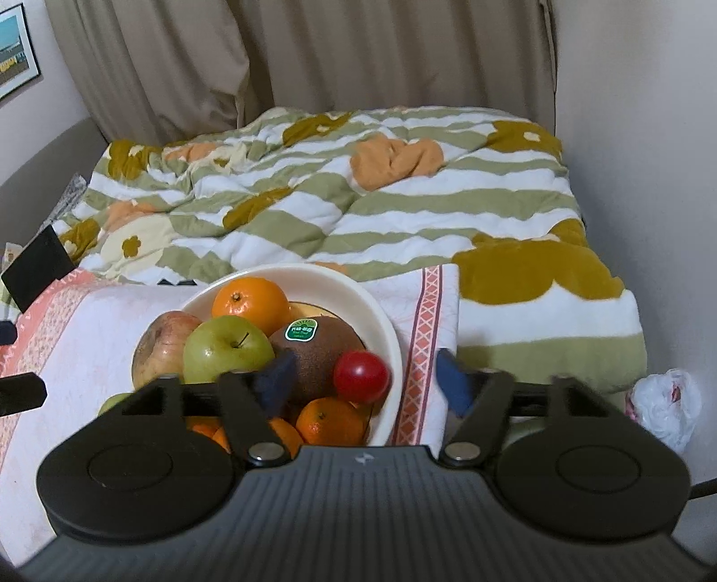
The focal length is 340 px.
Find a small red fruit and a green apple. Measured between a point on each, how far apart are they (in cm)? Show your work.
Small red fruit: at (361, 376), depth: about 16.9 cm
Green apple: at (226, 347), depth: about 15.5 cm
Offset in the image plane: about 6.9 cm
Depth offset = 16.9 - 15.5 = 1.4 cm
Total distance = sqrt(offset in the image plane^2 + depth offset^2) = sqrt(6.9^2 + 1.4^2) = 7.0 cm
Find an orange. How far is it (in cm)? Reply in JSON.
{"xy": [251, 305], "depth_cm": 21.5}
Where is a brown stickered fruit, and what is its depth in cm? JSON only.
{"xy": [321, 354], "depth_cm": 18.8}
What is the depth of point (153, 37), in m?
0.913
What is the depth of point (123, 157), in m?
0.965
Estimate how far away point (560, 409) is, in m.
0.066
